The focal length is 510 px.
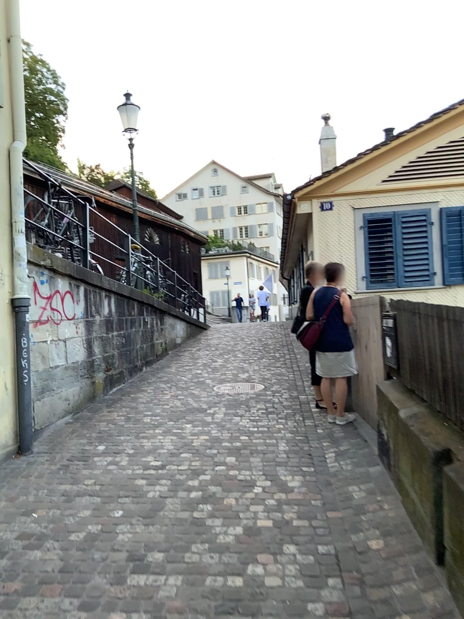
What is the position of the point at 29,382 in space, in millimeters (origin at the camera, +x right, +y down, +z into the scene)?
(-1836, 720, 4664)

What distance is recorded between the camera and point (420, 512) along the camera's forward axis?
8.66 feet

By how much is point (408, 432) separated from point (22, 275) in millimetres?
3454

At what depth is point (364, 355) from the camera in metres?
4.52

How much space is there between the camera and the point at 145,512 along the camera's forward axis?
3229 mm

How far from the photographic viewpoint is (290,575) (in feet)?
8.30

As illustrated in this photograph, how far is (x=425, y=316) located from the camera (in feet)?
9.44

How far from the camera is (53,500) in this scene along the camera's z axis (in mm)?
3439

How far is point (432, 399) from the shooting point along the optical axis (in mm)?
2879

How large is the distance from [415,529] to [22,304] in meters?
3.57

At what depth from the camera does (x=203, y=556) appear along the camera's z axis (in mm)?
2717

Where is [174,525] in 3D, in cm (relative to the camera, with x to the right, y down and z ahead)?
(-34, 132, 306)

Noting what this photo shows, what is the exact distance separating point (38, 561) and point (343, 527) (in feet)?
5.49

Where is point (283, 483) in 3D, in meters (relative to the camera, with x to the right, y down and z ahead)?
(0.37, 1.28, 3.63)

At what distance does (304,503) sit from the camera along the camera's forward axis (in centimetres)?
330
